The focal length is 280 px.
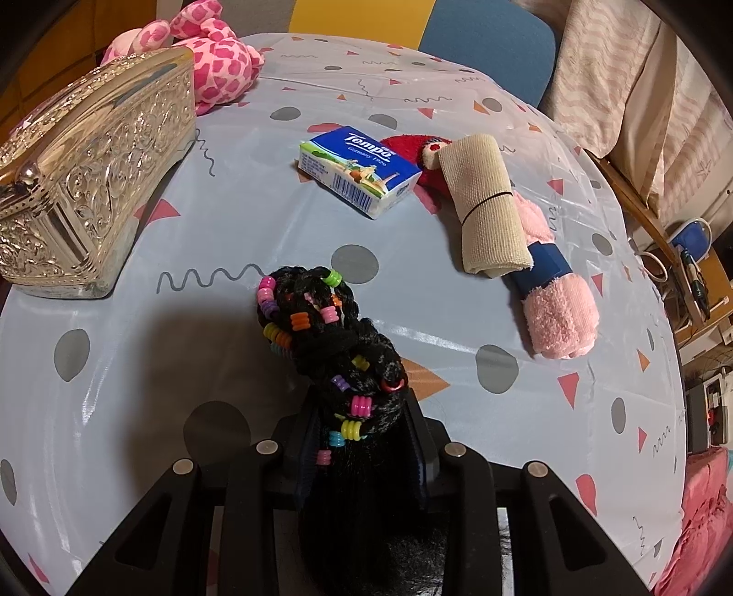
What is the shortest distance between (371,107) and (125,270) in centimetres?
29.2

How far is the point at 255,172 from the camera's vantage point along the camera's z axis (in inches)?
6.79

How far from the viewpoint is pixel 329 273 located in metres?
0.12

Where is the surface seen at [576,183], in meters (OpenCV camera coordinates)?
(0.275, -0.174, 0.248)

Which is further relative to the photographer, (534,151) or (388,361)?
(534,151)

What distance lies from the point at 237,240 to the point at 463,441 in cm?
16.2

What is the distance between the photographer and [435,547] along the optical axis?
2.89 inches

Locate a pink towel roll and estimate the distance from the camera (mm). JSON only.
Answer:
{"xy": [559, 316], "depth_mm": 136}

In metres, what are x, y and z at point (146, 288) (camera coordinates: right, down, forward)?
(-0.117, -0.018, 0.121)

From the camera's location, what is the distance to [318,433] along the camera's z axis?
93 mm

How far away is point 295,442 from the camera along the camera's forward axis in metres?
0.08

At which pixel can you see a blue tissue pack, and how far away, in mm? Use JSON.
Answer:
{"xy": [361, 169], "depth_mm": 158}

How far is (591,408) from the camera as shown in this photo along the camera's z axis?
146 mm

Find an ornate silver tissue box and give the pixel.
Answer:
[91,174]

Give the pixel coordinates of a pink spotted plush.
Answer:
(215, 63)

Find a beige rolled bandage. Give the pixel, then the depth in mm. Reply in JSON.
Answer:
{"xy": [488, 202], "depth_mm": 148}

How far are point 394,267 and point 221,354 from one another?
0.10 metres

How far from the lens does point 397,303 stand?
0.15 metres

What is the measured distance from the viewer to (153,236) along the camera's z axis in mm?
133

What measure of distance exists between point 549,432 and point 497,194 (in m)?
0.15

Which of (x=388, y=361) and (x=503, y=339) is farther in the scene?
(x=503, y=339)

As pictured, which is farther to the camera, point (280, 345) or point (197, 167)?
point (197, 167)

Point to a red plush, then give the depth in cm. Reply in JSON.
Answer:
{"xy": [412, 151], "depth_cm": 19.4}
